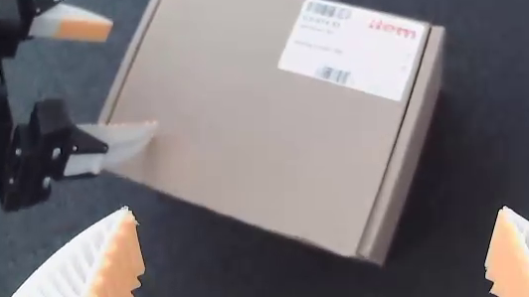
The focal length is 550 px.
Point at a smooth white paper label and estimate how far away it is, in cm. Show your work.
Position in the image: (353, 48)
Edge pixels: (293, 30), (416, 64)
Apparent size = √((416 − 293)² + (64 − 30)²) = 128 px
Physical size ≈ 6.9 cm
Depth = focal length × physical size ÷ apparent size = 550 × 6.9 ÷ 128 = 29.6 cm
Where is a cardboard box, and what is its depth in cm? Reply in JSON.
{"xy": [291, 102], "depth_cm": 28.3}
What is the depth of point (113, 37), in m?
0.43
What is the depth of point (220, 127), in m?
0.29
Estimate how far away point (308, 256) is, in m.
0.35
